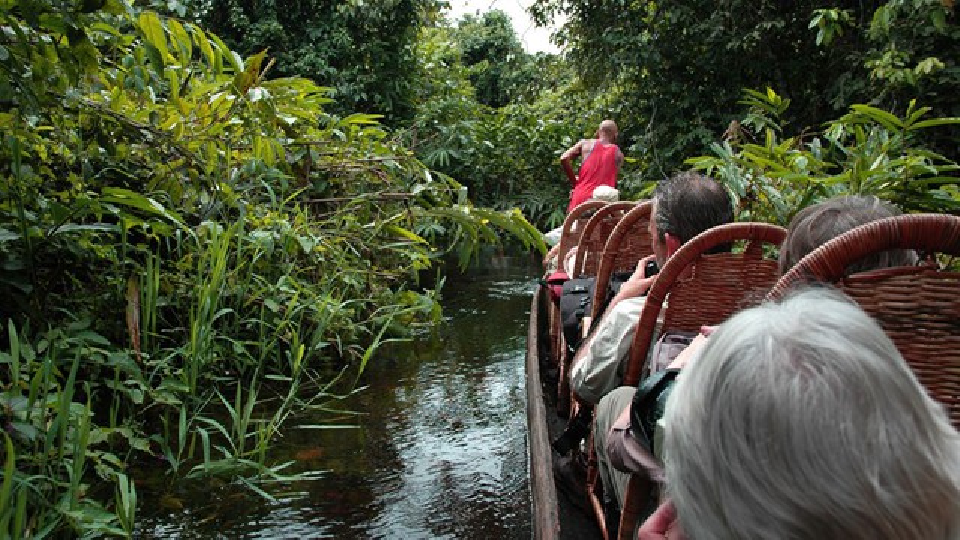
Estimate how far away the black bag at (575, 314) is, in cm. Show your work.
Opposite edges: (580, 277), (570, 348)
Actual size ≈ 31.2 cm
Apparent size = sqrt((580 - 570)^2 + (348 - 277)^2) = 72 px
Focal length ≈ 810 px
Depth = focal length * actual size / apparent size = 810 * 31.2 / 72 = 351.0 cm
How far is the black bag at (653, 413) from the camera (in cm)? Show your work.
Opposite edges: (671, 367), (651, 455)
Actual size ≈ 16.0 cm
Apparent size = sqrt((671 - 651)^2 + (455 - 367)^2) = 90 px
Depth = focal length * actual size / apparent size = 810 * 16.0 / 90 = 144.0 cm
